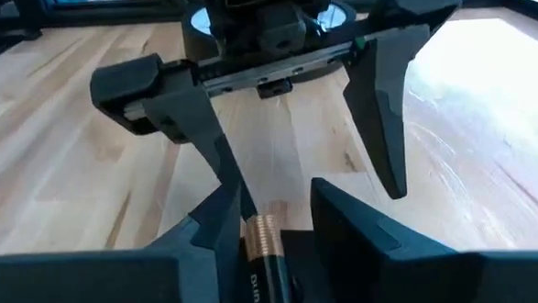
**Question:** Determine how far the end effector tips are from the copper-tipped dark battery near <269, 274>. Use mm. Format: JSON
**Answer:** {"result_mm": 29}

